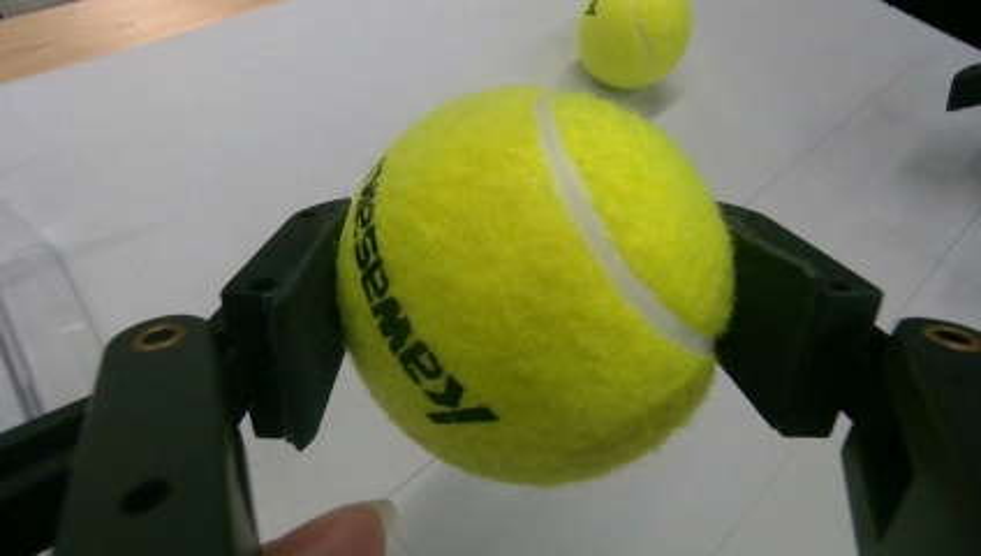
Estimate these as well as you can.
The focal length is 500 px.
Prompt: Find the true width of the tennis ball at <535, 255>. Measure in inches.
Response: 3 in

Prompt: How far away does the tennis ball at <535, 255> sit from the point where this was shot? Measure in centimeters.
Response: 7 cm

